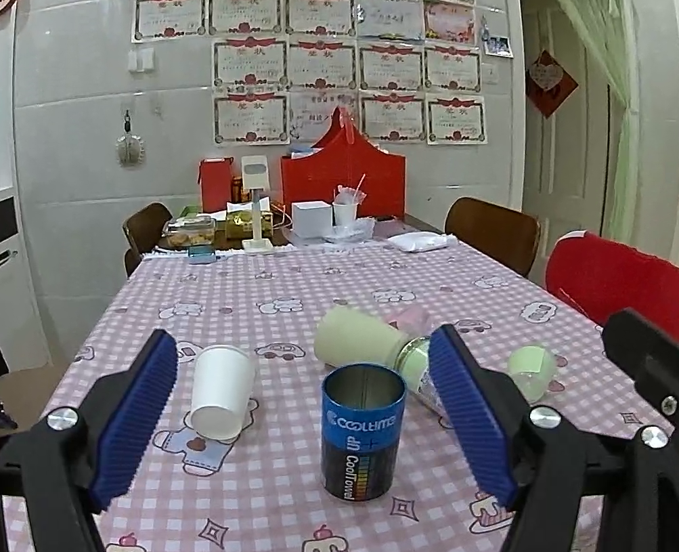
What is the distance between the blue can at pixel (x=363, y=432) and the bench at pixel (x=229, y=537), measured point to point?
A: 0.142 m
B: 0.278 m
A

Farther one, pixel (x=255, y=549) or pixel (x=557, y=96)?
A: pixel (x=255, y=549)
B: pixel (x=557, y=96)
B

What is the distance between the camera and the bench at pixel (x=229, y=537)?
A: 1.223 m
B: 0.590 m
C: 2.536 m
D: 0.284 m
D

Am I right that pixel (x=325, y=64) is closer to the camera than the blue can at pixel (x=363, y=432), or not?
A: Yes
B: No
B

I want the one farther from the camera, pixel (x=273, y=124) or pixel (x=204, y=347).
A: pixel (x=204, y=347)
B: pixel (x=273, y=124)
B

